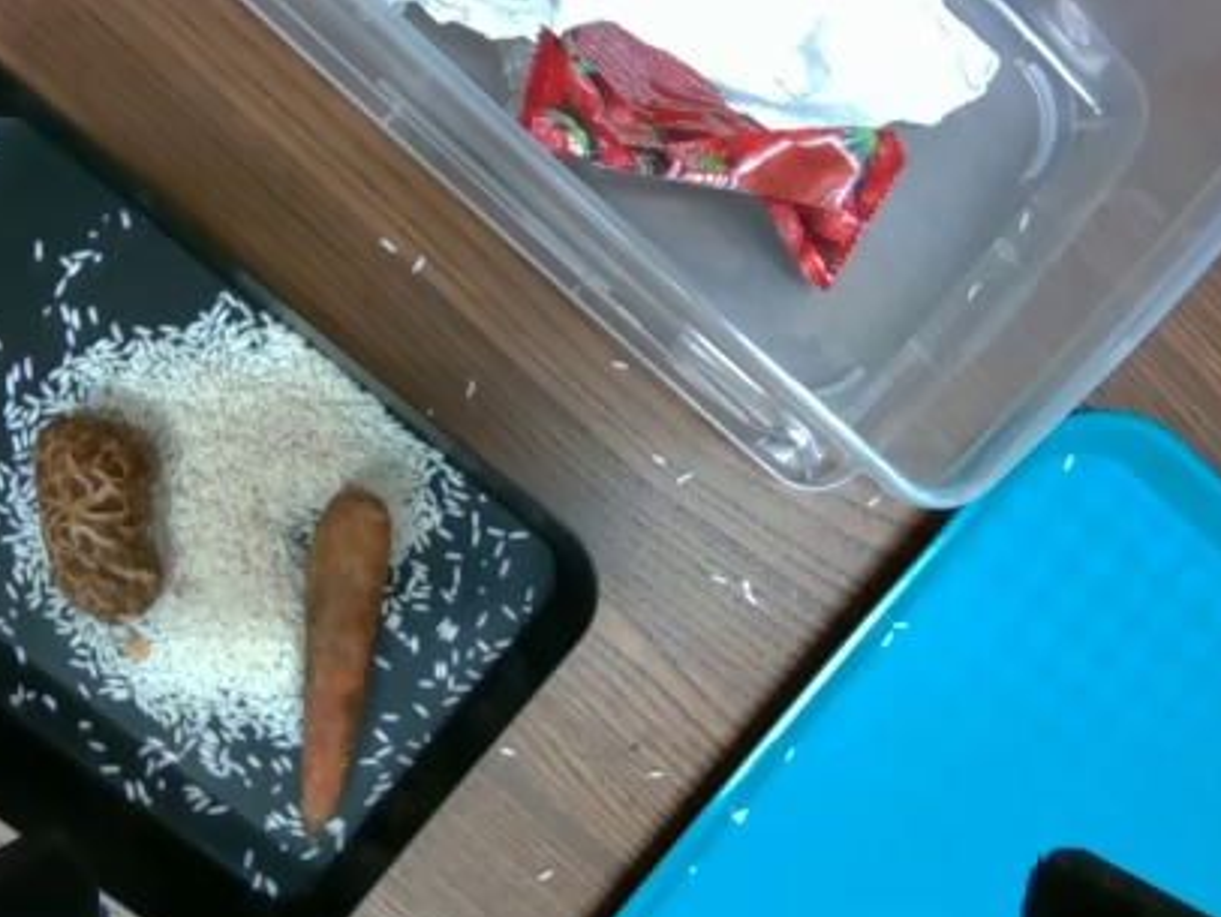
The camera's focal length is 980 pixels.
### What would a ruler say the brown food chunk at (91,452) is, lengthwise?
Around 2.6 in, longest side.

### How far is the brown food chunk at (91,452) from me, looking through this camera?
It's about 12.2 in away.

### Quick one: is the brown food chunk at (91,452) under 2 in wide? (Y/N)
Y

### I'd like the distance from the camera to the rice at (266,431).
Approximately 13.2 in.

